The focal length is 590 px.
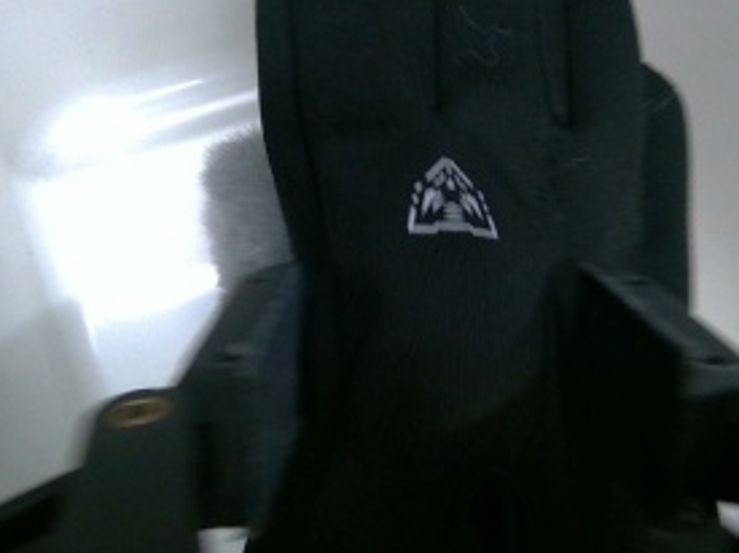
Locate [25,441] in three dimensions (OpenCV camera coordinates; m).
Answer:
(-0.099, 0.048, 0.172)

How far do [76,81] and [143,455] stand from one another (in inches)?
6.54

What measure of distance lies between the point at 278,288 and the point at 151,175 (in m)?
0.12

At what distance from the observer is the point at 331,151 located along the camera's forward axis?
0.395ft

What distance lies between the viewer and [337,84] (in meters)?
0.12

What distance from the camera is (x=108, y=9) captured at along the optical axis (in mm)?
179

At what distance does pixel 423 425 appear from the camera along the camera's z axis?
0.09 meters

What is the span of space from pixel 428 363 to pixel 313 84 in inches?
2.49

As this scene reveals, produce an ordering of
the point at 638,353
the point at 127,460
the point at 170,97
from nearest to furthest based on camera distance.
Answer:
1. the point at 127,460
2. the point at 638,353
3. the point at 170,97

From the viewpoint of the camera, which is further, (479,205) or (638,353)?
(479,205)

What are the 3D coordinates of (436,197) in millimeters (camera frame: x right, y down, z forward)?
(13, -16, 114)

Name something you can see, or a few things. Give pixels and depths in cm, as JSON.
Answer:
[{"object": "black fabric glove", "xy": [452, 218], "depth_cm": 11.3}]

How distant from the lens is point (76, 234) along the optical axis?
190mm

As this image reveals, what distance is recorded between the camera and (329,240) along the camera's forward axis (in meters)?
0.11

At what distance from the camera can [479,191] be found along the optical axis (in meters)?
0.12

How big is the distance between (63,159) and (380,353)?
14.9 cm

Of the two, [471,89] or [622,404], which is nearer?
[622,404]

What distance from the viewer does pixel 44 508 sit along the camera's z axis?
0.07 m
